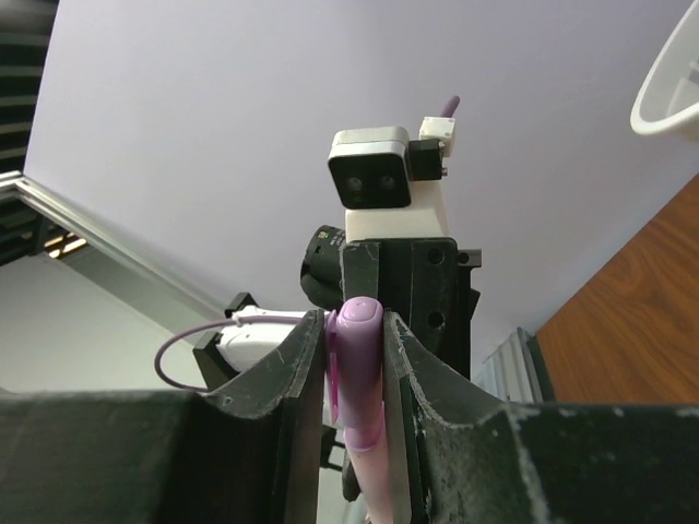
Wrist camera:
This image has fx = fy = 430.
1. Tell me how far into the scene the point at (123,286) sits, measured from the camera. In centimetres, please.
410.4 cm
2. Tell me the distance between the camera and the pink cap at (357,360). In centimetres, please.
13.4 cm
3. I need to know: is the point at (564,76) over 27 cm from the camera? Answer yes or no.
yes
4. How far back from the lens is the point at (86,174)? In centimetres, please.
78.2 cm
